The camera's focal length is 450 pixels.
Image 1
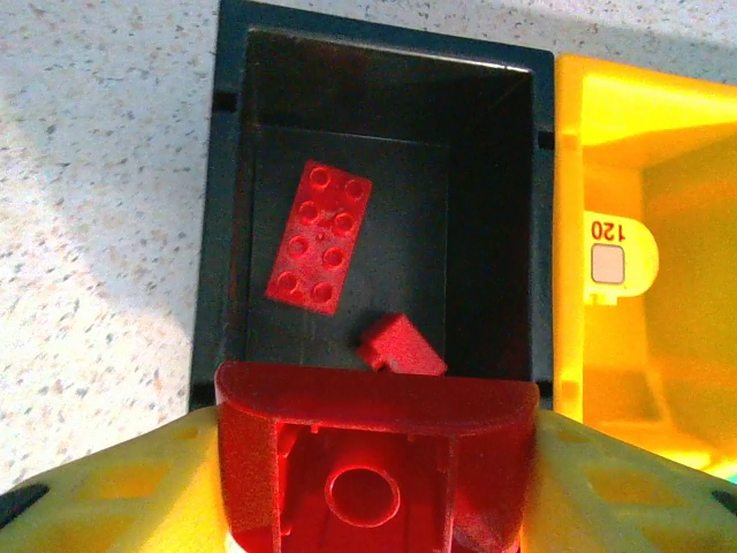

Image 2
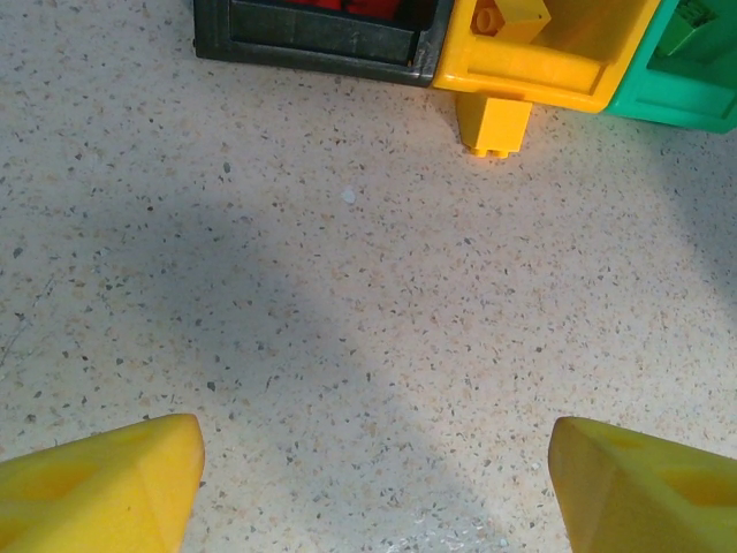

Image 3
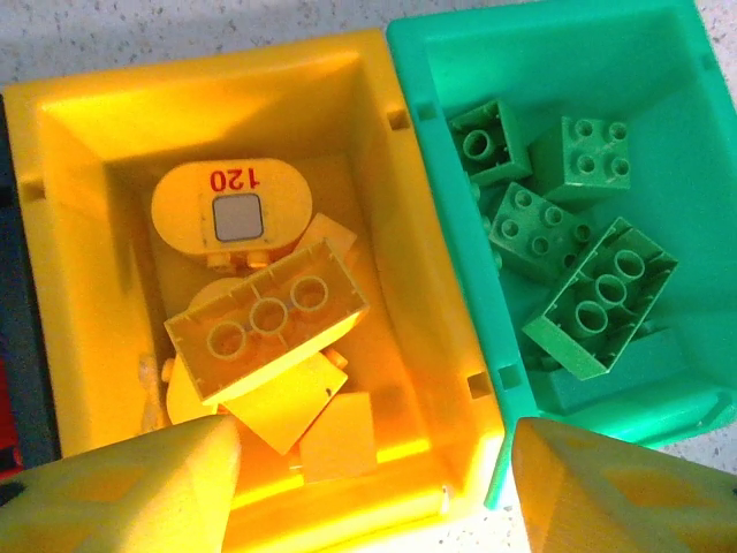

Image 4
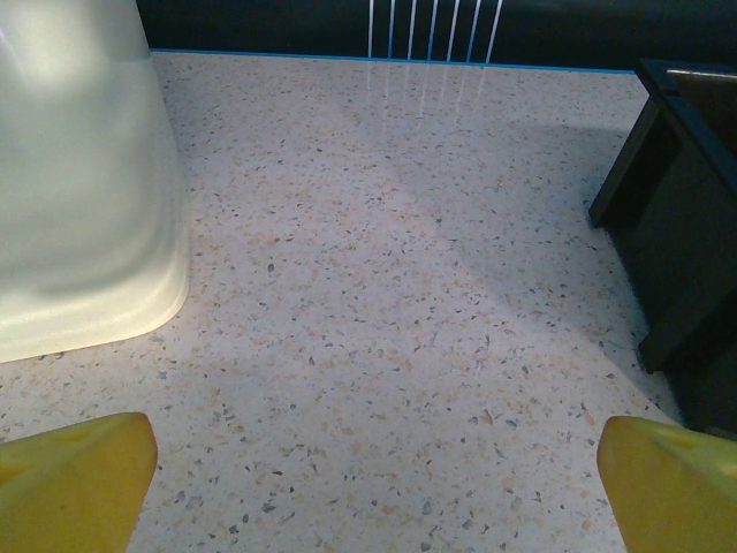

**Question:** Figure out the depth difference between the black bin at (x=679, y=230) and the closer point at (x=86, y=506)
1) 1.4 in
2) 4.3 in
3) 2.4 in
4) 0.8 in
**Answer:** 2

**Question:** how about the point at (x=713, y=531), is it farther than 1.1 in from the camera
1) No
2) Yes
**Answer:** 2

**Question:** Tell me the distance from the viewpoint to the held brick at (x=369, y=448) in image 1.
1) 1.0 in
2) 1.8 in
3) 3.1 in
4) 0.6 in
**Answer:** 3

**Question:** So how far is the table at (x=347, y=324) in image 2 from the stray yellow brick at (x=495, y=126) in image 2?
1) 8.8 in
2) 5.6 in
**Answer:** 2

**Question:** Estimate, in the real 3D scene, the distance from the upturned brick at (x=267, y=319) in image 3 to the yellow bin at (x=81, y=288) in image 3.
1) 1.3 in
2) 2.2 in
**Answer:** 2

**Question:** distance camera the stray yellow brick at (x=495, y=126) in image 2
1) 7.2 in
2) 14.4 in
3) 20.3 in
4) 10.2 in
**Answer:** 4

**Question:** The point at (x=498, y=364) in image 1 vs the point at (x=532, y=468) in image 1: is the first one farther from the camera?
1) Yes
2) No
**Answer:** 1

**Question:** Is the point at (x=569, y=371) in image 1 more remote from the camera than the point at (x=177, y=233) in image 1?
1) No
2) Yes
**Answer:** 1

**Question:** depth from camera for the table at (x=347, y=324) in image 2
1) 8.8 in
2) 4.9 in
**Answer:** 1

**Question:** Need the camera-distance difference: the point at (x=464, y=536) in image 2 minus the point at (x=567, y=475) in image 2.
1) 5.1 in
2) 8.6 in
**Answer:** 1

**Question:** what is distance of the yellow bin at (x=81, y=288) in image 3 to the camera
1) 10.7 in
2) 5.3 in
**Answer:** 2

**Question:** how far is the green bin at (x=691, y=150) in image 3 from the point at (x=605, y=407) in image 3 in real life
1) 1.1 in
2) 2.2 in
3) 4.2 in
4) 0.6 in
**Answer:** 3

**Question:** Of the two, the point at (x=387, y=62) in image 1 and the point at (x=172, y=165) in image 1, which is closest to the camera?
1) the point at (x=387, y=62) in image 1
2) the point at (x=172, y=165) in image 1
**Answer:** 1

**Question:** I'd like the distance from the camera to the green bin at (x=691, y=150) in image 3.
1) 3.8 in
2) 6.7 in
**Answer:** 2

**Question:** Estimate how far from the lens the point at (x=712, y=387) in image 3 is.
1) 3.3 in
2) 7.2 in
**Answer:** 2

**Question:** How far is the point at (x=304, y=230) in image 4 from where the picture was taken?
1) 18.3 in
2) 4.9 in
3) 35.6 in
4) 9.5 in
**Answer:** 4

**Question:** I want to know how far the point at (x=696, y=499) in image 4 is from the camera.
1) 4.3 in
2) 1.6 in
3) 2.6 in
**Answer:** 3

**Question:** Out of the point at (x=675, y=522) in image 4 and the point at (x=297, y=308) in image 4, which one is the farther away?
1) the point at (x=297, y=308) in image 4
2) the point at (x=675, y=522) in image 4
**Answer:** 1

